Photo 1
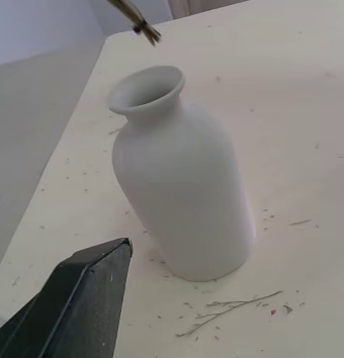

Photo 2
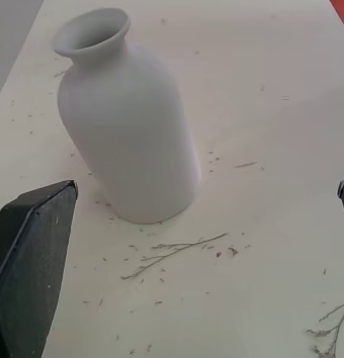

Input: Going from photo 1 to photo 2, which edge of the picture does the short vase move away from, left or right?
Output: Right.
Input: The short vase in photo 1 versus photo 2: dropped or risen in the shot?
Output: Dropped.
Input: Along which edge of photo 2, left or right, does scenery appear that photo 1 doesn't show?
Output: Right.
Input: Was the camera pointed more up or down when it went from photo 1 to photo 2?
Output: Down.
